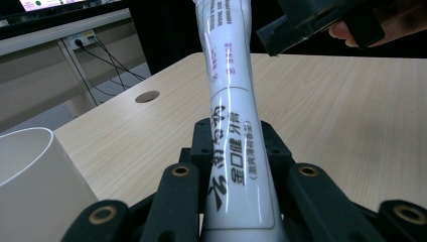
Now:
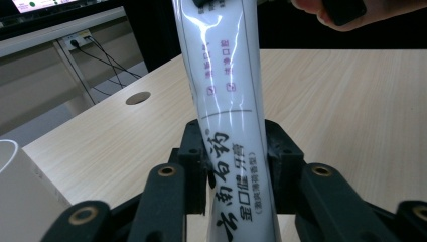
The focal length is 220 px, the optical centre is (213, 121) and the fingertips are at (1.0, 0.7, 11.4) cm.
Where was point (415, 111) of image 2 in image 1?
[414, 114]
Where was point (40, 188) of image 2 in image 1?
[71, 173]
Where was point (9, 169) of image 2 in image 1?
[46, 155]
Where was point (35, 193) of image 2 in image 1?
[67, 177]
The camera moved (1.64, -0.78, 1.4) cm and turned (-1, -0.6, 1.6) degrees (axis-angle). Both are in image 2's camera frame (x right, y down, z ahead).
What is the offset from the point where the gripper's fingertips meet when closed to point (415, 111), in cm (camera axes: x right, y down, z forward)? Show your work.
In image 1: (414, 114)
Lens distortion: small
With the camera's turn undone = (414, 114) rotated by (1, 0.6, -1.6) degrees = (418, 104)
Parallax in y = 104 - 111 = -7 px, too small to triangulate
Estimated depth ≈ 23.3 cm
Right of the camera ≈ 21.7 cm
Down from the camera ≈ -1.0 cm
Offset = (right, down, depth) - fingertips = (21.7, -1.0, 23.3) - (1.0, 0.7, 11.4) = (20.7, -1.7, 11.9) cm
Between the fingers? no
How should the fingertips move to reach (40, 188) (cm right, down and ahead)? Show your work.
In image 1: (71, 173)
Lens distortion: small
With the camera's turn undone = (71, 173) rotated by (1, 0.6, -1.6) degrees = (76, 172)
Parallax in x = 76 - 40 = 36 px
Pixels from centre = 76 - 213 = -137 px
Depth = (focal length · move right - pixels from centre · move ahead) / parallax = (220 · 1.64 - (-137) · 1.4) / 36 = (360.8 - (-191.8)) / 36 = 552.6 / 36 = 15.4 cm
Right of the camera ≈ -12.3 cm
Down from the camera ≈ 4.7 cm
Offset = (right, down, depth) - fingertips = (-12.3, 4.7, 15.4) - (1.0, 0.7, 11.4) = (-13.3, 4.0, 4.0) cm
Between the fingers? no
